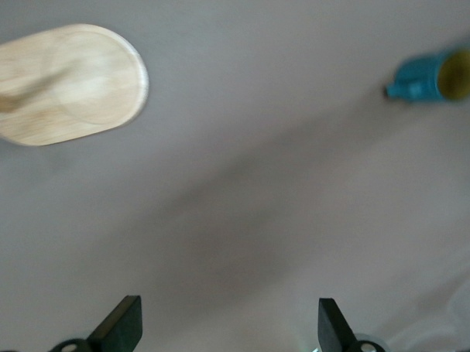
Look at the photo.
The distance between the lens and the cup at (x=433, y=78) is 427 mm.
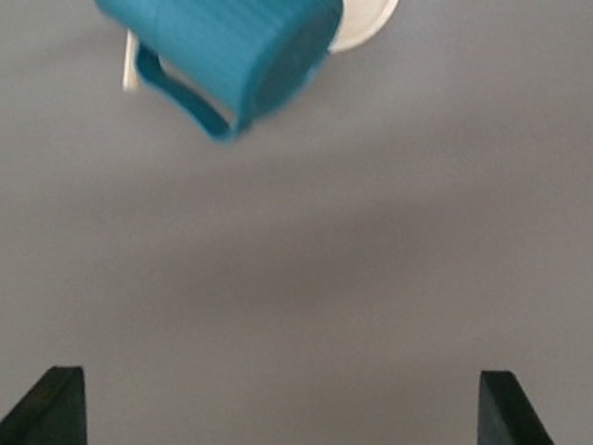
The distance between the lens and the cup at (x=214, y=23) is 287 mm.
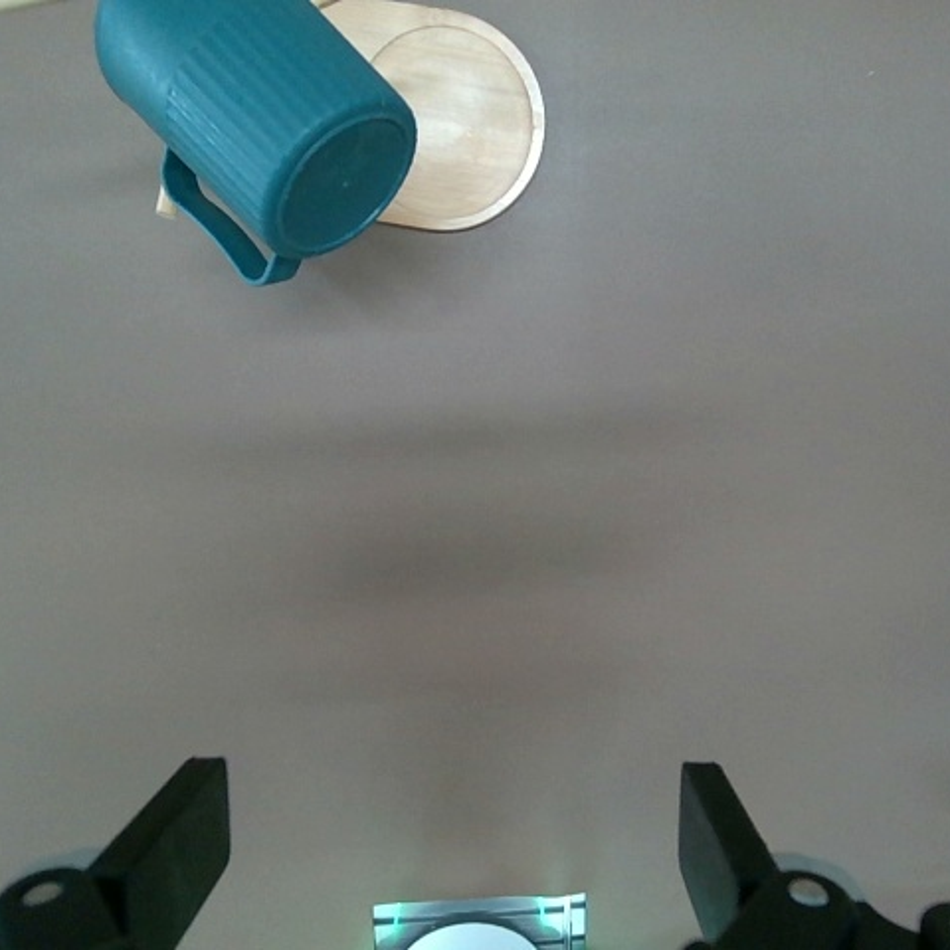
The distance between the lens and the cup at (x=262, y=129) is 258 mm.
